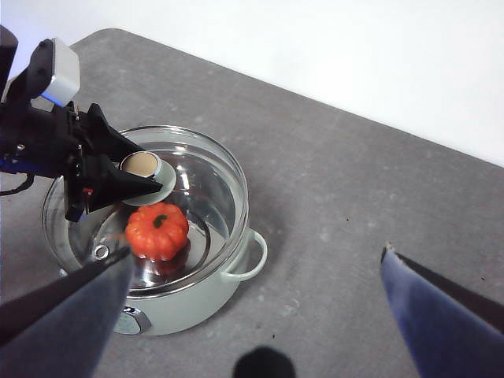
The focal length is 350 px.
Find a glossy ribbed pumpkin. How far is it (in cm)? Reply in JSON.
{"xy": [157, 231], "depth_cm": 45.6}
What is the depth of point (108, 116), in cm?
74.3
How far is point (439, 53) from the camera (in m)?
0.64
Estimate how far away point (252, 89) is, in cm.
83.9
